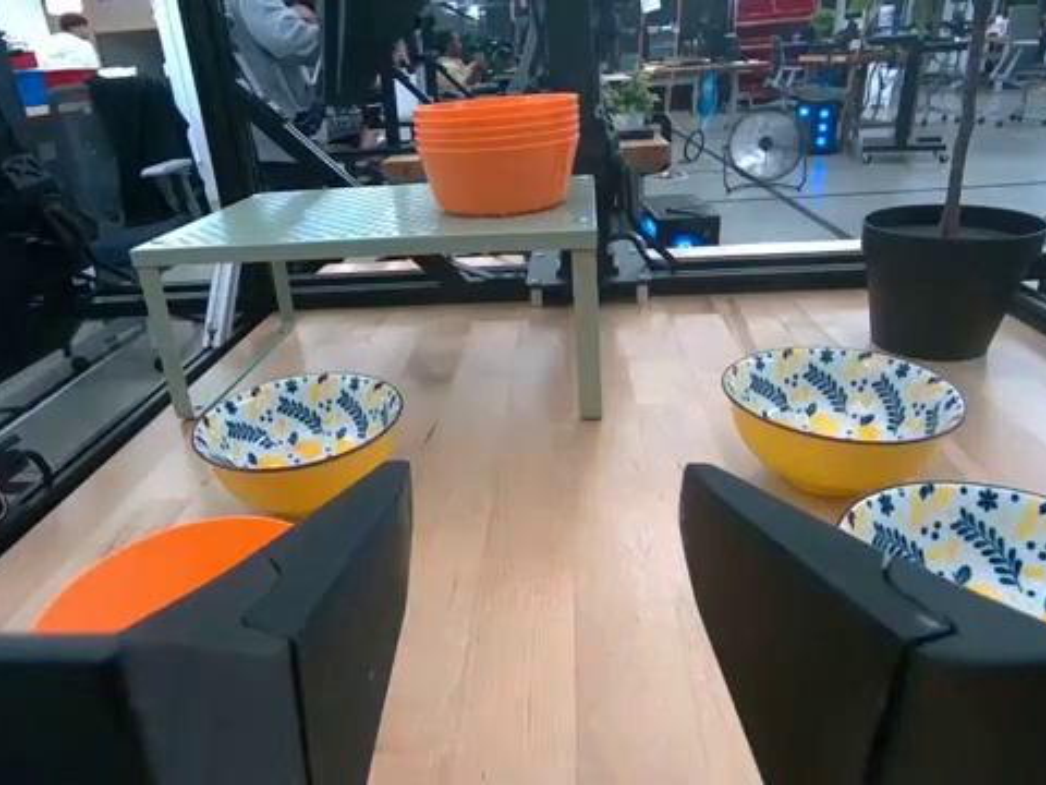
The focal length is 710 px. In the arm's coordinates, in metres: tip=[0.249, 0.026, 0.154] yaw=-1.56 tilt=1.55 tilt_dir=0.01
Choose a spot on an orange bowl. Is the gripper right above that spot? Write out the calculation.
Orange bowl: at (155, 576)
Where the gripper would land: below the picture
Gap right in the picture: about -0.170 m
Gap up in the picture: about 0.177 m
Picture right, in the arm's axes = (cos(yaw), sin(yaw)) = (cos(-1.56), sin(-1.56)) = (0.011, -1.000)
Picture up, in the arm's axes = (-sin(yaw), cos(yaw)) = (1.000, 0.011)
Move = gap right * picture right + gap up * picture up = -0.170 * (0.011, -1.000) + 0.177 * (1.000, 0.011) = (0.175, 0.172) m
Target = tip + move = (0.249, 0.026) + (0.175, 0.172) = (0.424, 0.198) m
Length of the move = sqrt(0.175^2 + 0.172^2) = 0.245 m
Lined up (within 0.02 m)? 0.245 >= 0.02, so no
